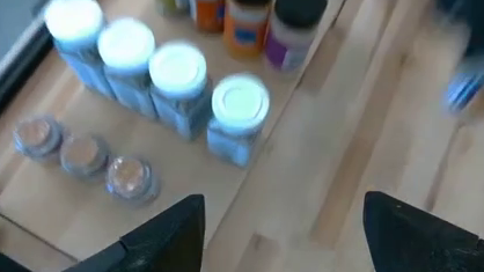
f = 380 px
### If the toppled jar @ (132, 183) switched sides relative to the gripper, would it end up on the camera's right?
yes

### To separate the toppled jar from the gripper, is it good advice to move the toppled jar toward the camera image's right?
no

